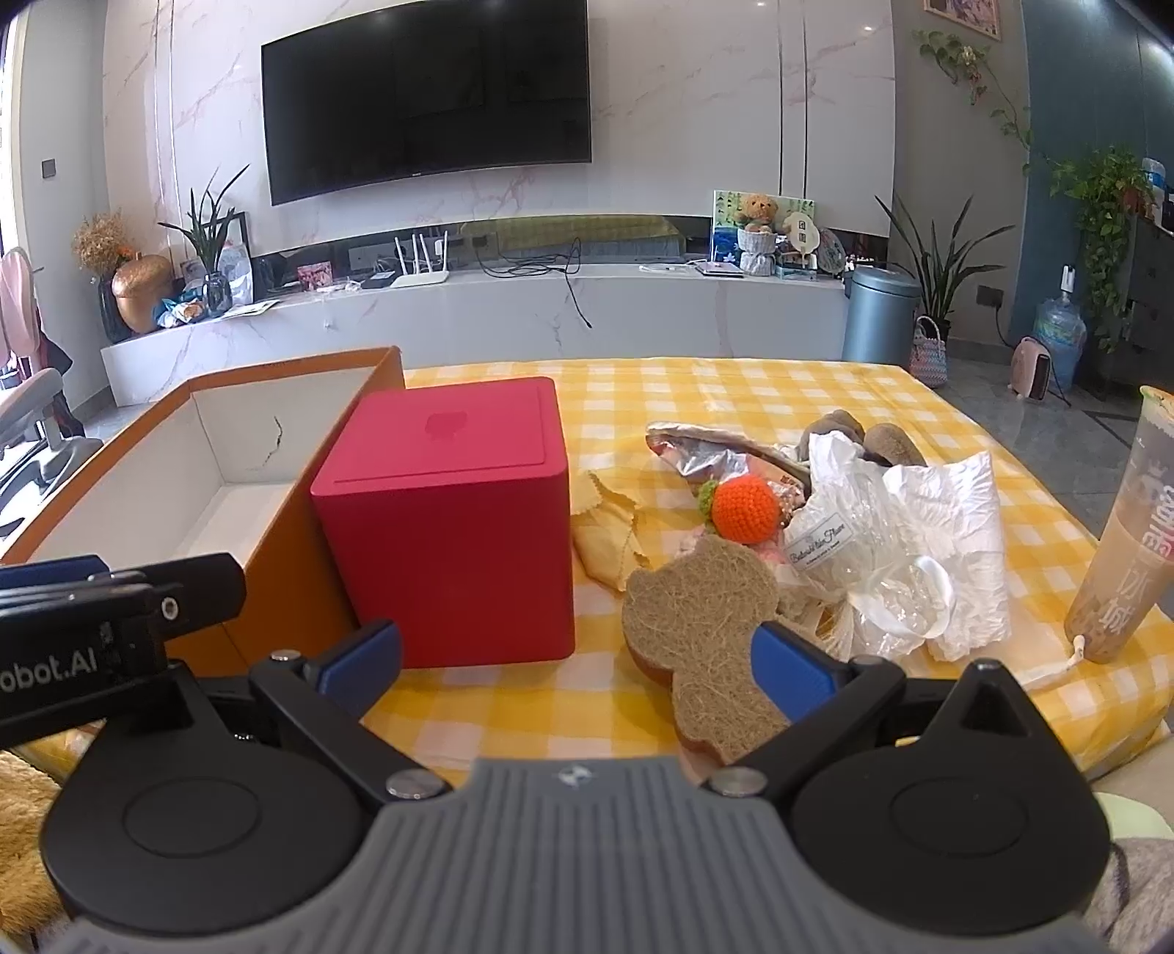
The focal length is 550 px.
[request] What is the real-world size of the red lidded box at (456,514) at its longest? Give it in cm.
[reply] 16.1 cm
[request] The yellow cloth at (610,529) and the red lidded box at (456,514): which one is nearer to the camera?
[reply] the red lidded box
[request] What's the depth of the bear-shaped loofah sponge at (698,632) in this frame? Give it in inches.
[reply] 9.7 in
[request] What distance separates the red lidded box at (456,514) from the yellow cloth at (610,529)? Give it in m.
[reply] 0.160 m
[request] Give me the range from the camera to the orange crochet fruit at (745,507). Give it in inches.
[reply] 12.3 in
